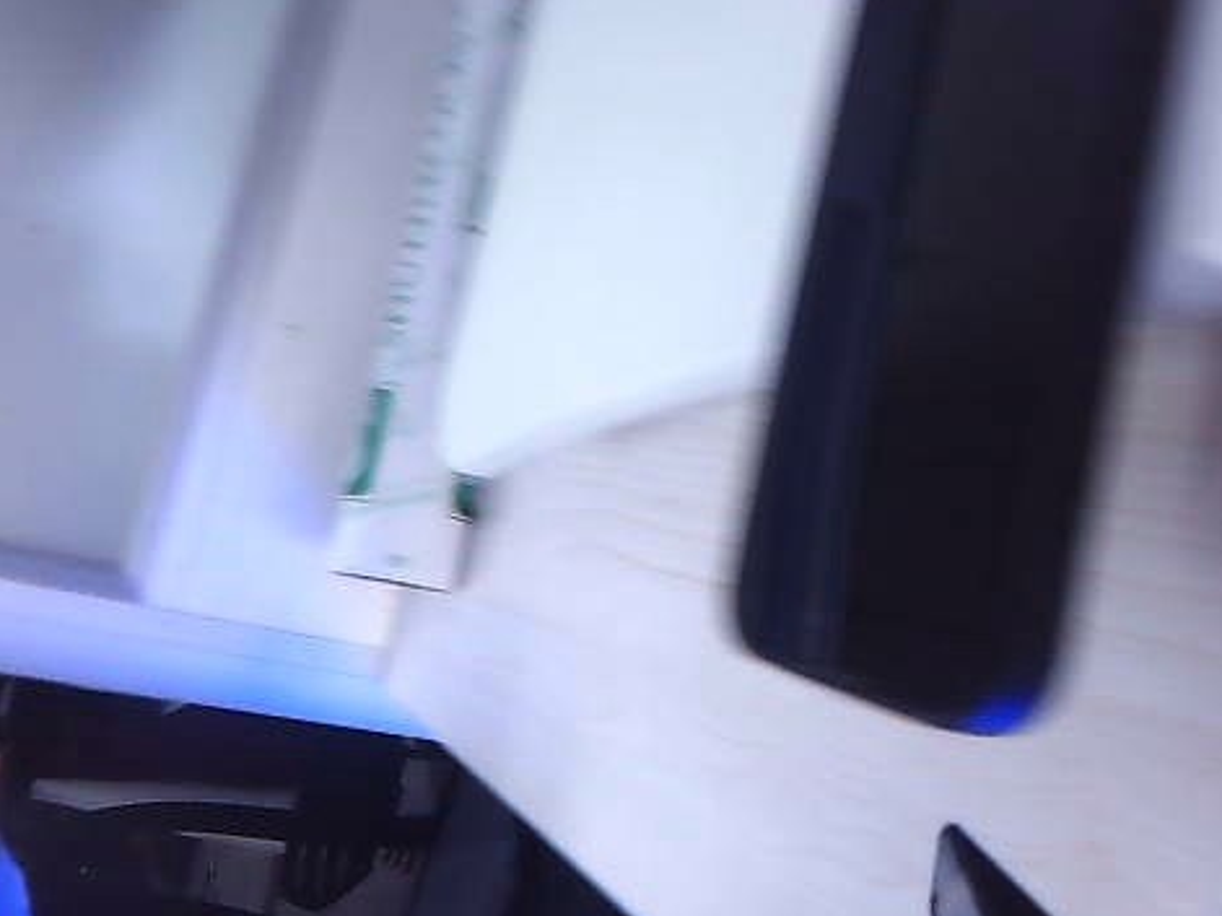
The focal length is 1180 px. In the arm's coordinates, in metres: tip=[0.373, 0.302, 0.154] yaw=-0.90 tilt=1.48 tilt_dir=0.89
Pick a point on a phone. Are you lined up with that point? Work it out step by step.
Phone: at (966, 281)
Going straight down, the gripper lands: right of the picture
Error right in the picture ~ 0.003 m
Error up in the picture ~ 0.102 m
Picture right, in the arm's axes = (cos(yaw), sin(yaw)) = (cos(-0.90), sin(-0.90)) = (0.622, -0.783)
Picture up, in the arm's axes = (-sin(yaw), cos(yaw)) = (0.783, 0.622)
Move = error right * picture right + error up * picture up = 0.003 * (0.622, -0.783) + 0.102 * (0.783, 0.622) = (0.082, 0.061) m
New position = tip + move = (0.373, 0.302) + (0.082, 0.061) = (0.455, 0.363) m
Length of the move = sqrt(0.082**2 + 0.061**2) = 0.102 m
Lined up (within 0.02 m)? 0.102 >= 0.02, so no
